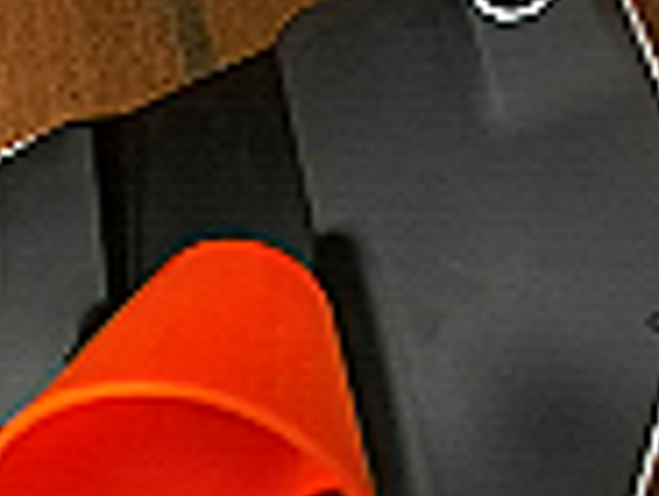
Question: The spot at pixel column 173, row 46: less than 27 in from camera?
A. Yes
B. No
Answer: B.

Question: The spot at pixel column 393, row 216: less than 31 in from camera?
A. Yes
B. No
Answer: A.

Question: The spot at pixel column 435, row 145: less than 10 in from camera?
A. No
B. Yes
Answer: A.

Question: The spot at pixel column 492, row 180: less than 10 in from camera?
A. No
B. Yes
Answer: A.

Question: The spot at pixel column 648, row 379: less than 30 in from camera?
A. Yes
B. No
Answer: A.

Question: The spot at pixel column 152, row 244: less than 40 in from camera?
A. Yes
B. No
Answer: A.

